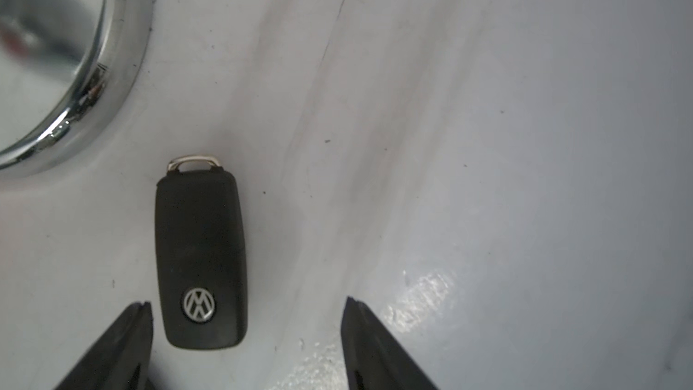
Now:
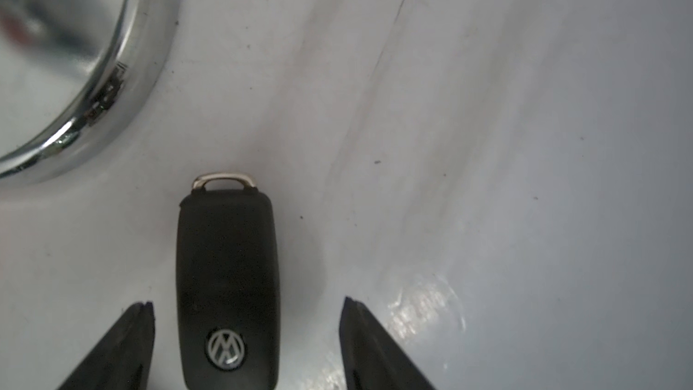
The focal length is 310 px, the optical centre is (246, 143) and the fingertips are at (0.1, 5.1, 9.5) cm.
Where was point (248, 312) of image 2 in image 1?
[217, 271]
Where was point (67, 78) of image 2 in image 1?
[58, 81]
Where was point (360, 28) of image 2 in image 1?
[308, 26]
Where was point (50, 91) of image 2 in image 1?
[43, 92]
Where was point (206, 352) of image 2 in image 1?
[182, 308]
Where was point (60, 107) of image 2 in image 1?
[52, 105]
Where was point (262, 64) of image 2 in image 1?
[225, 61]
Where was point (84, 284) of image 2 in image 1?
[79, 260]
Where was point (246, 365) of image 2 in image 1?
[217, 317]
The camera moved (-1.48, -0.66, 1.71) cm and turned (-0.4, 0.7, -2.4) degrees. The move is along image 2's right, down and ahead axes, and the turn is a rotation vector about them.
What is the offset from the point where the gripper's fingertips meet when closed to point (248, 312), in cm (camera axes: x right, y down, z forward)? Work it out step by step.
Same point in image 1: (217, 271)
Lens distortion: small
Without the rotation = (217, 271) rotated by (0.4, -0.7, 2.4) degrees = (208, 267)
Parallax in y = 267 - 312 = -45 px
Pixels from centre = 267 - 143 = 124 px
Depth = (focal length * move down - pixels from centre * move ahead) / parallax = (310 * (-0.66) - 124 * 1.71) / (-45) = (-204.6 - 212.04) / (-45) = -416.64 / (-45) = 9.3 cm
Right of the camera: about 0.1 cm
Down from the camera: about 4.7 cm
From the fingertips = (right, down, depth) - fingertips = (0.1, 4.7, 9.3) - (0.1, 5.1, 9.5) = (0.0, -0.4, -0.2) cm
If I closed now, would that point be between the fingertips? yes
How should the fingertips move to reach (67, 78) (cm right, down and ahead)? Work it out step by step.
Same point in image 1: (58, 81)
Lens distortion: small
Without the rotation = (58, 81) rotated by (0.4, -0.7, 2.4) degrees = (55, 70)
Parallax in x = 55 - 67 = -12 px
Pixels from centre = 55 - 246 = -191 px
Depth = (focal length * move right - pixels from centre * move ahead) / parallax = (310 * (-1.48) - (-191) * 1.71) / (-12) = (-458.8 - (-326.61)) / (-12) = -132.19 / (-12) = 11.0 cm
Right of the camera: about -6.3 cm
Down from the camera: about -2.1 cm
From the fingertips = (right, down, depth) - fingertips = (-6.3, -2.1, 11.0) - (0.1, 5.1, 9.5) = (-6.4, -7.2, 1.5) cm
If I closed now, would that point be between the fingertips? no
